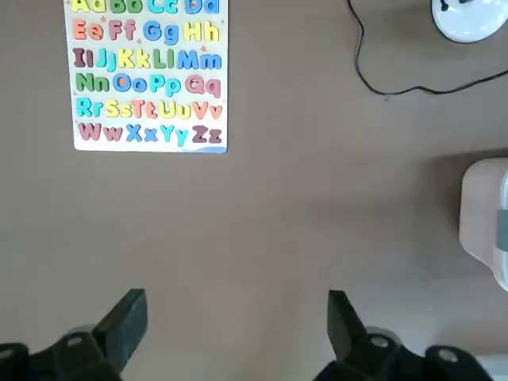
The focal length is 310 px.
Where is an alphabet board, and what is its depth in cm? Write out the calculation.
Pixel: (149, 75)
Edge pixels: (69, 76), (227, 76)
Apparent span = 227 - 69 = 158 px
Actual span ≈ 30.1 cm
Depth = focal length · actual span / apparent span = 310 · 30.1 / 158 = 59.1 cm
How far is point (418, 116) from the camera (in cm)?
58.2
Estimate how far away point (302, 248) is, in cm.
63.6
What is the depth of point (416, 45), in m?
0.559
